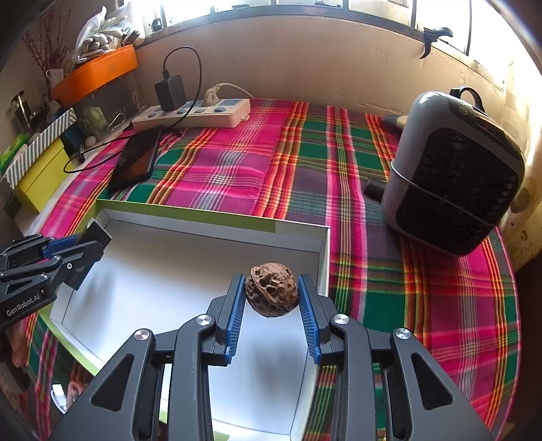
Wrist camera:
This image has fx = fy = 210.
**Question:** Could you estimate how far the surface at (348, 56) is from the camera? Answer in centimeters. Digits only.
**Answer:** 28.2

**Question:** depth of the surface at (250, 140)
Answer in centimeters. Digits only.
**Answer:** 27.4

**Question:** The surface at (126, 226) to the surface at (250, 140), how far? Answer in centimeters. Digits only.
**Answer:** 19.6

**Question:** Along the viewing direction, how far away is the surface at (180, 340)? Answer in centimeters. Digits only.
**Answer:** 6.4

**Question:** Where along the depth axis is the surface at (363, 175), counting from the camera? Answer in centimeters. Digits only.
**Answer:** 22.5

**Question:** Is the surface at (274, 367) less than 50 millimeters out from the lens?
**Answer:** no

